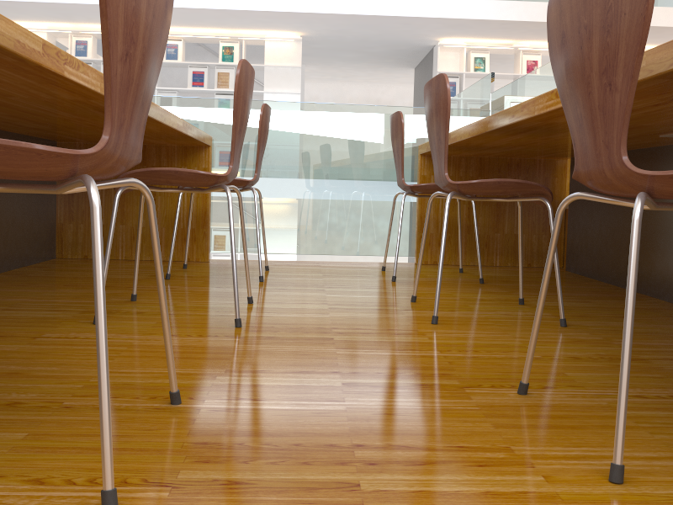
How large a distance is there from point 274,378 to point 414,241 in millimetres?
2506

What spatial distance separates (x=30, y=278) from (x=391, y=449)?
2151 millimetres

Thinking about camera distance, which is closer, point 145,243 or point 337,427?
point 337,427

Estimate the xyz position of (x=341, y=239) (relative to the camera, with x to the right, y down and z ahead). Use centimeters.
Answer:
(3, -7, 380)

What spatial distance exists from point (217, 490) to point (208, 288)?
71.3 inches

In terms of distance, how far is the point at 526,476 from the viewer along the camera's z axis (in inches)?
37.6

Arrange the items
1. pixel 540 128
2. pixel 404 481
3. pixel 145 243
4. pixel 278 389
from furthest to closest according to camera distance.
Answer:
pixel 145 243 > pixel 540 128 > pixel 278 389 > pixel 404 481

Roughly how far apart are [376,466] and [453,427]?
0.22m

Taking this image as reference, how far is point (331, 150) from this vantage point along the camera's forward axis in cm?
376

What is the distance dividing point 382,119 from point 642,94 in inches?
94.9

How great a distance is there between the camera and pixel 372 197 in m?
3.80

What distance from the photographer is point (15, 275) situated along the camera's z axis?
9.39 ft

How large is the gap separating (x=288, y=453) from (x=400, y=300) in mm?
1499

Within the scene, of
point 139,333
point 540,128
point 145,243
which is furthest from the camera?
point 145,243

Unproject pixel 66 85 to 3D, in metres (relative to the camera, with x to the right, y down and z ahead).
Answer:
(-0.56, -0.34, 1.53)

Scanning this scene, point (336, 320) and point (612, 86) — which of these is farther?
point (336, 320)

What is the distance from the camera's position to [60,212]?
3554 millimetres

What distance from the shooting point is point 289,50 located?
30.9 ft

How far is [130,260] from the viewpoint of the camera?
141 inches

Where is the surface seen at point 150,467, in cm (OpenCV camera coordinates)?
(-24, 27, 95)

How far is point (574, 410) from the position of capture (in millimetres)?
1259

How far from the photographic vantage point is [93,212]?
0.84 meters

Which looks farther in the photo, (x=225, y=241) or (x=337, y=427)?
(x=225, y=241)
